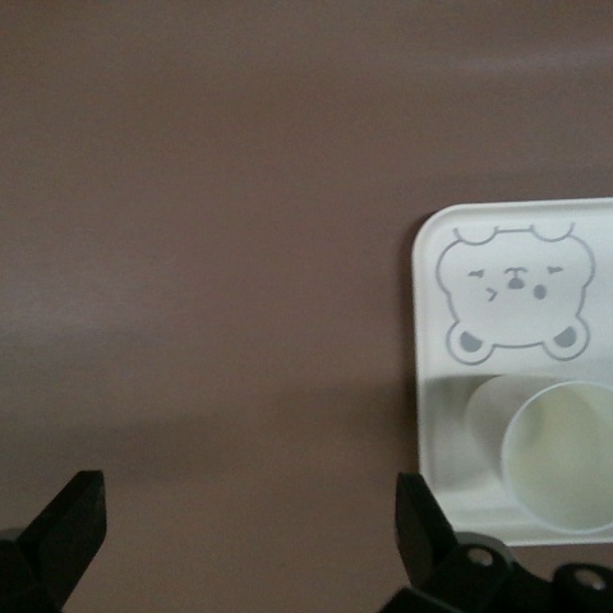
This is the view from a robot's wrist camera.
1. how far should the hand go to the side and up or down to be in front of the tray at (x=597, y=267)
Give it in centimeters.
right 21.6cm, then up 7.7cm
2. The cup — how far ahead of the fingertips along the approach axis (centimeters)?
14.7cm
3. Sideways adjustment for the cup (centimeters)?
right 19.3cm
4. 32cm forward along the gripper axis — would that still leave it short of the tray? (Y/N)
N
